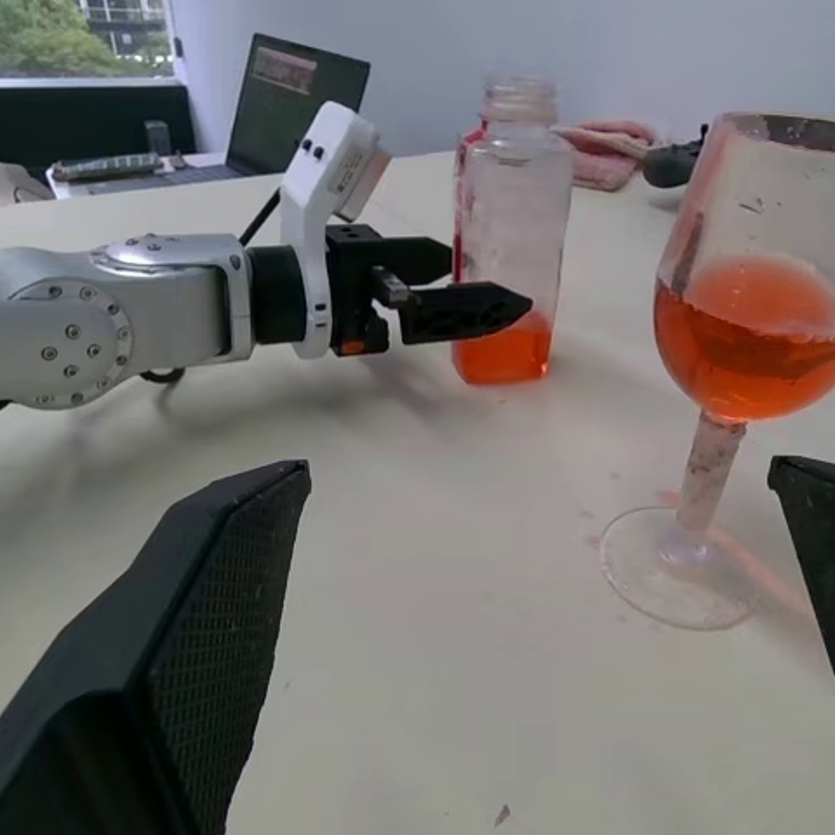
1. Tapping the drink on its left edge sends it which way, toward the centre or away from the centre of the image?
away from the centre
2. Turned upside down by a half turn, would the image show the drink in its left half?
yes
